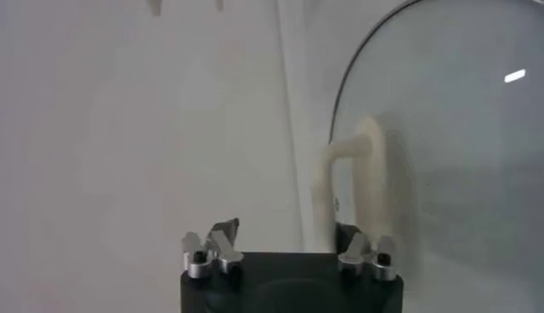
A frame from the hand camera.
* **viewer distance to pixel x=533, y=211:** 142 mm.
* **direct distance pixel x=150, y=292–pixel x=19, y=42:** 468 mm.
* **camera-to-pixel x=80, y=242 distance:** 447 mm.
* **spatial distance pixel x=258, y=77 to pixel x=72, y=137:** 330 mm.
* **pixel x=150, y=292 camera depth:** 457 mm.
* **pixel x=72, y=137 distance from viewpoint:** 459 mm.
